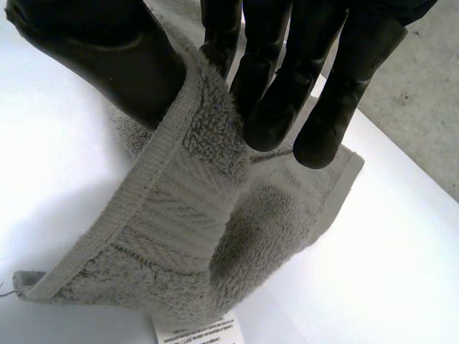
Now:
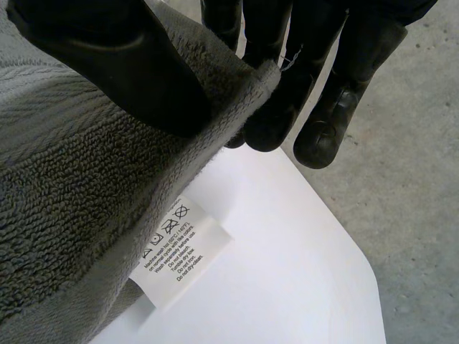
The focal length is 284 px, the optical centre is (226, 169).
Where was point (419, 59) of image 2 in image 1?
out of view
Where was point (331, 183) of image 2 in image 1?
out of view
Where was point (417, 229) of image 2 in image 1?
out of view
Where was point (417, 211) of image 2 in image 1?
out of view
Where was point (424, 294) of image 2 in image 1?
out of view
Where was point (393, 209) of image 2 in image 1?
out of view
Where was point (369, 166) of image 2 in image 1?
out of view
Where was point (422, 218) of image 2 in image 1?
out of view
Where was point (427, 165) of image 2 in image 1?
out of view
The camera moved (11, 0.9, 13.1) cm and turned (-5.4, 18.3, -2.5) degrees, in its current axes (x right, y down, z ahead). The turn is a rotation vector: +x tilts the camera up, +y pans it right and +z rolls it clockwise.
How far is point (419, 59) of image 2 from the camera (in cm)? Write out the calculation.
In image 1: out of view, so can't triangulate
Depth: about 41.8 cm
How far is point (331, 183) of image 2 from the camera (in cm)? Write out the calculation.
In image 1: out of view, so can't triangulate
Depth: about 52.4 cm
